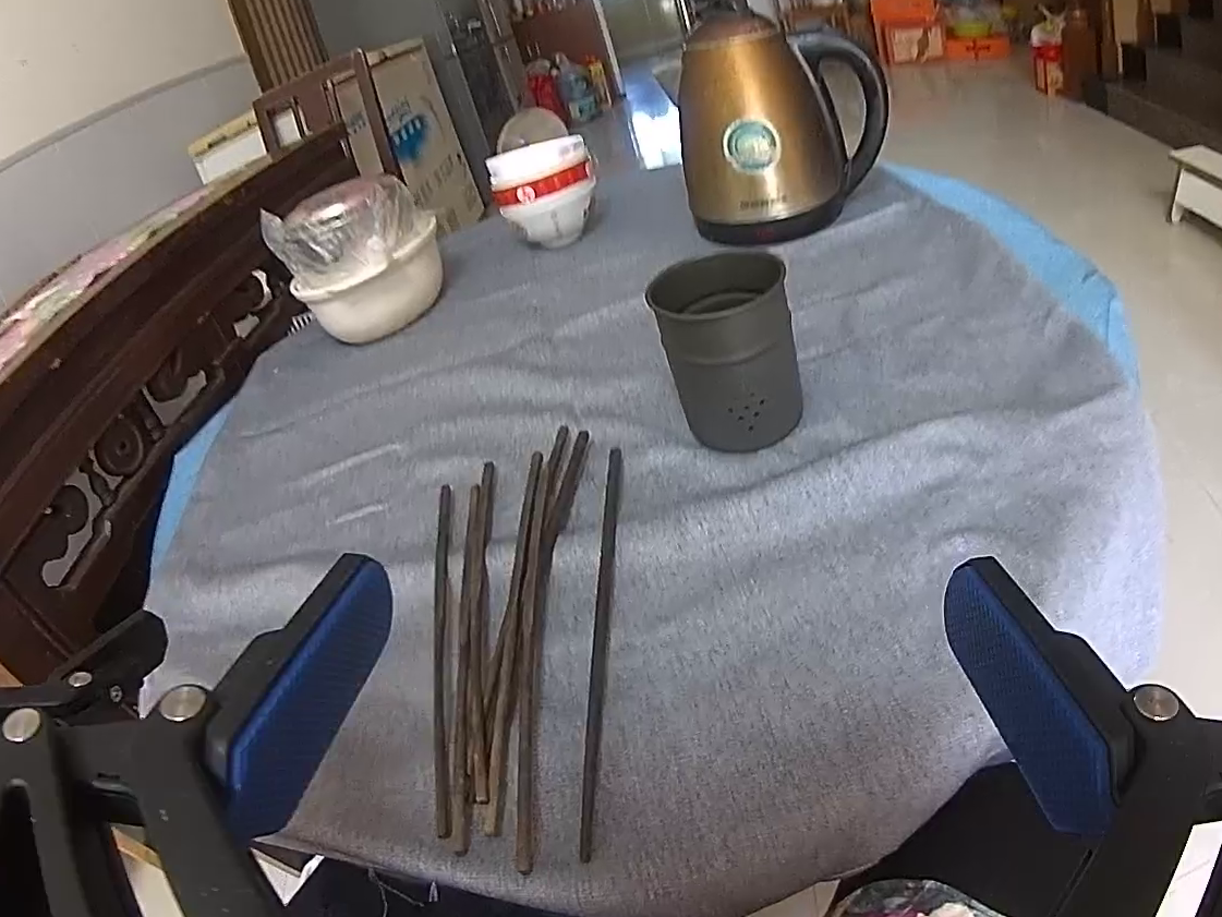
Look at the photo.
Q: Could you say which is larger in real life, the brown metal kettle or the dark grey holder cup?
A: The brown metal kettle.
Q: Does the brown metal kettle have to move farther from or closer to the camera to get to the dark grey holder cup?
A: Closer.
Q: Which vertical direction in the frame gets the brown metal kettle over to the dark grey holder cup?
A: Down.
